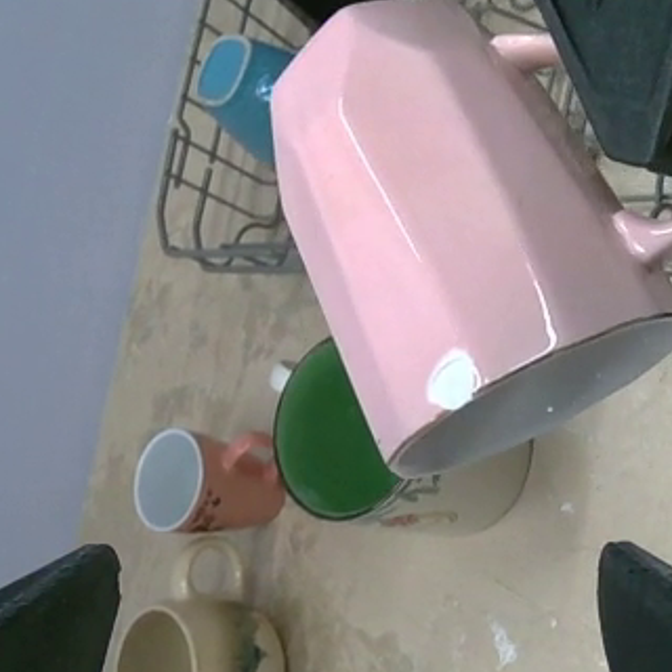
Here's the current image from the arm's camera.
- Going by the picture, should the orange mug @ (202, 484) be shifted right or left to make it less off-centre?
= right
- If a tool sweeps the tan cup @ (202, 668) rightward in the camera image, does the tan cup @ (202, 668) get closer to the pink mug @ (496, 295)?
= yes
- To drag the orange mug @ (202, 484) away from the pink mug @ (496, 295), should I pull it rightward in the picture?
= no
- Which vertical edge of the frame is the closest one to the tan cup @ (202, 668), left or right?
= left
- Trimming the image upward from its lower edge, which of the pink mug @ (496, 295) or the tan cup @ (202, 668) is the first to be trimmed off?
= the tan cup
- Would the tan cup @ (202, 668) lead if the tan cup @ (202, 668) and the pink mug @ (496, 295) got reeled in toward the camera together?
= no
